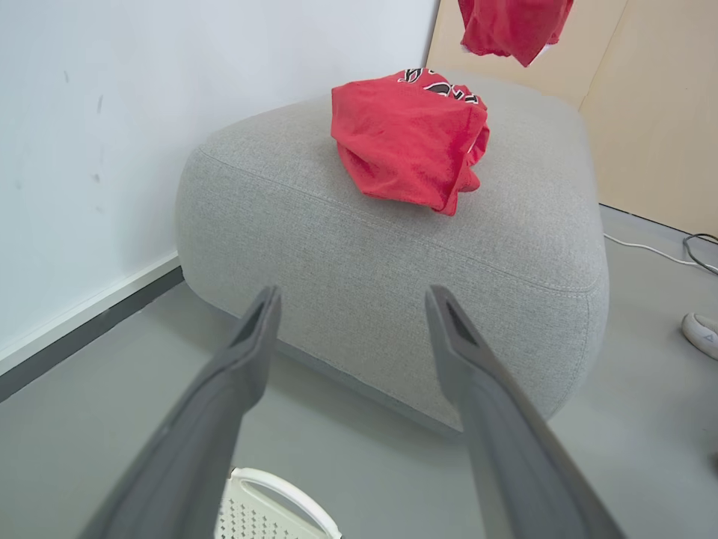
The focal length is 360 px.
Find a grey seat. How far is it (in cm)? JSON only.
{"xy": [357, 255], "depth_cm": 38.8}
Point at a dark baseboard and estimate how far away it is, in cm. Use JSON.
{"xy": [21, 366], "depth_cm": 45.8}
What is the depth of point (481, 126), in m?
0.348
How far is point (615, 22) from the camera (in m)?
1.033
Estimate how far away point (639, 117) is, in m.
1.134
